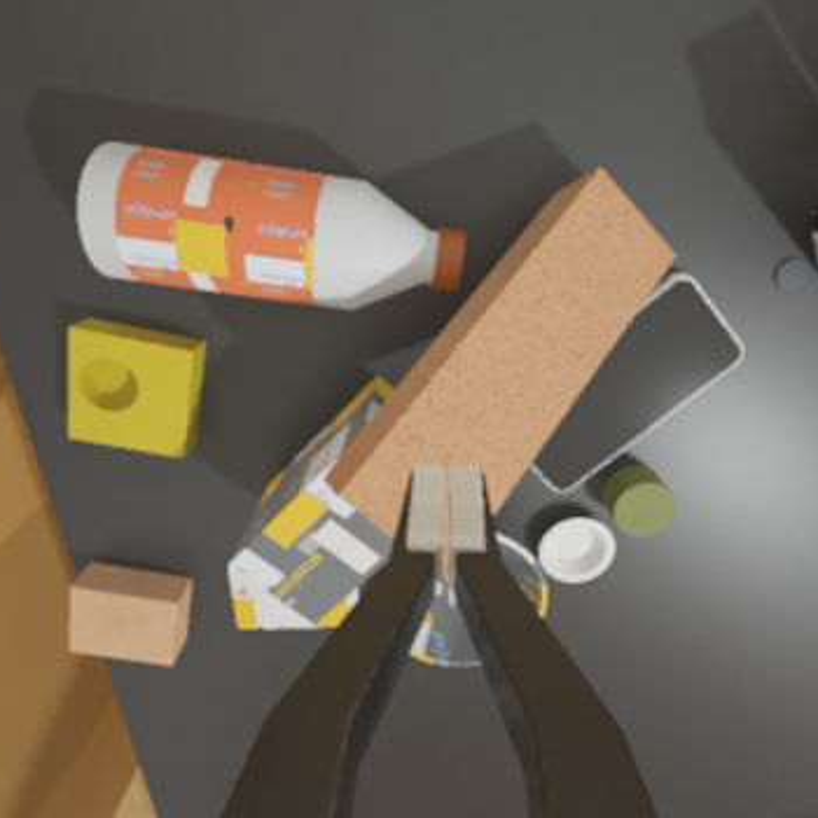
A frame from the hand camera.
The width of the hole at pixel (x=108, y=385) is 3.2 cm.
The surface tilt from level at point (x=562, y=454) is 0°.
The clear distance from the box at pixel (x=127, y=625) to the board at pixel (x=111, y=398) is 10.3 cm.
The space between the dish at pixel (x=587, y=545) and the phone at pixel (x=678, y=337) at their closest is 1.9 cm.
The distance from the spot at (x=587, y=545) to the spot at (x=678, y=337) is 15.4 cm.
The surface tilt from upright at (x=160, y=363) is 90°.
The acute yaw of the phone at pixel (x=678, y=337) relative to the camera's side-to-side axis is 43°.
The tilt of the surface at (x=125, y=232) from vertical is 82°.
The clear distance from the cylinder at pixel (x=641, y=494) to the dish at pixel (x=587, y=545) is 0.8 cm.
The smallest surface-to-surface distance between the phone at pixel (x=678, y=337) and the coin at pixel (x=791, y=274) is 3.6 cm.
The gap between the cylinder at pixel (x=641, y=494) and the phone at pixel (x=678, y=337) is 1.4 cm.
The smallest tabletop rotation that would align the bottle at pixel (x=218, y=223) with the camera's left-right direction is 7°.
